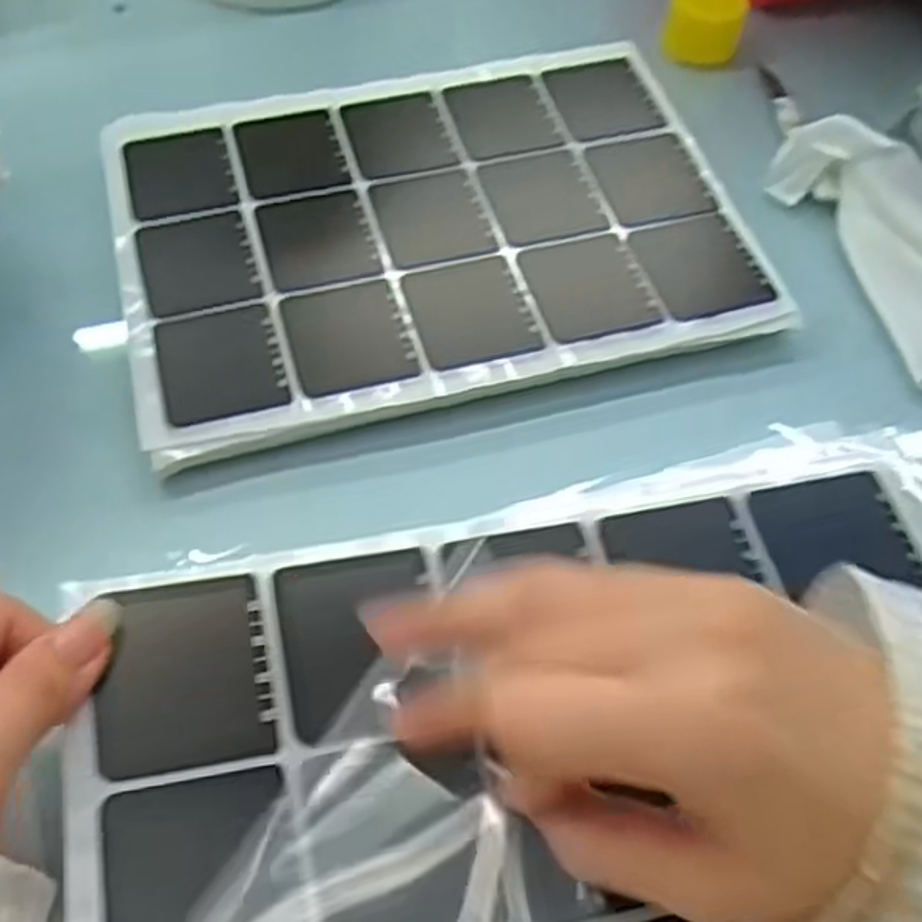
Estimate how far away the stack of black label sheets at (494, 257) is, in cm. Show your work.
Edges: (121, 305), (709, 163)
Physical span ≈ 27.5 cm
Span in pixels = √((709 − 121)² + (305 − 163)²) = 605 px
Focal length ≈ 990 px
Depth = focal length × physical span ÷ span in pixels = 990 × 27.5 ÷ 605 = 45.0 cm
